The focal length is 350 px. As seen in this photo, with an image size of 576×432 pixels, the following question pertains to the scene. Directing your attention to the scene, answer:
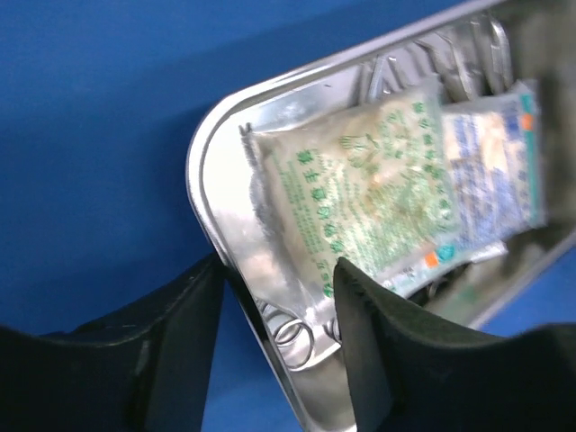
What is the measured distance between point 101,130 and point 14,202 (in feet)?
0.132

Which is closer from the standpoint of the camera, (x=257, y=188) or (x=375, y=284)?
(x=375, y=284)

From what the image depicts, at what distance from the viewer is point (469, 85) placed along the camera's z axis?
199 millimetres

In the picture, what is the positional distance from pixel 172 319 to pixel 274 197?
7.9 centimetres

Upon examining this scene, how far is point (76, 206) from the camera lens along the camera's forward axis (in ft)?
0.443

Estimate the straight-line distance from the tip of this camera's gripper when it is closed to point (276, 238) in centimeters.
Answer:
1.2

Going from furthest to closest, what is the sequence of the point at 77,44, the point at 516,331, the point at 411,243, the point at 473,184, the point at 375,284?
the point at 516,331, the point at 473,184, the point at 411,243, the point at 77,44, the point at 375,284

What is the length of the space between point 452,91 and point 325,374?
0.559 feet

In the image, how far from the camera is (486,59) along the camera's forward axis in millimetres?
203

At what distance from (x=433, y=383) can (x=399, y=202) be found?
119mm

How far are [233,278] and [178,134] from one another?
0.065 meters

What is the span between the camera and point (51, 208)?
132 millimetres

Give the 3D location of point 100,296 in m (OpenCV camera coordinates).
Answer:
(-0.074, 0.032, 0.144)

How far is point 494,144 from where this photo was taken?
0.196 meters

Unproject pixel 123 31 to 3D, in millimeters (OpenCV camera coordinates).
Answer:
(-60, -71, 133)

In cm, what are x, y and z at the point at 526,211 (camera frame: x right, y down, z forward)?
(14.9, -0.4, 21.3)

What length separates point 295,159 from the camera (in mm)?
144

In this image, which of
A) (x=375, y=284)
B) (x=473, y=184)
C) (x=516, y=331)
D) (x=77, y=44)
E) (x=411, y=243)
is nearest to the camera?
(x=375, y=284)

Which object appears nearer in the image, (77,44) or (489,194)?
(77,44)

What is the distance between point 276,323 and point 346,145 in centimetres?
8.8

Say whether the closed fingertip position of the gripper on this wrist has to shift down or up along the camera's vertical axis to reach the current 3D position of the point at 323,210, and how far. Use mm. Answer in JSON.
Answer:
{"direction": "up", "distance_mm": 22}

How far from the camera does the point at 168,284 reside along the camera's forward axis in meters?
0.106

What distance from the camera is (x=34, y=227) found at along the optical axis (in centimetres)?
13.0

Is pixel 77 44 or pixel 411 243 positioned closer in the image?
pixel 77 44

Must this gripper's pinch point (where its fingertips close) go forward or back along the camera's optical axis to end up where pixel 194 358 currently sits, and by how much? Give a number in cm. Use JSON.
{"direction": "back", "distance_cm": 5.2}

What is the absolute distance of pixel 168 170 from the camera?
0.487 feet

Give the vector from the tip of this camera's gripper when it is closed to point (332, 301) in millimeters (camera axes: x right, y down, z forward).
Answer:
(25, 18, 9)
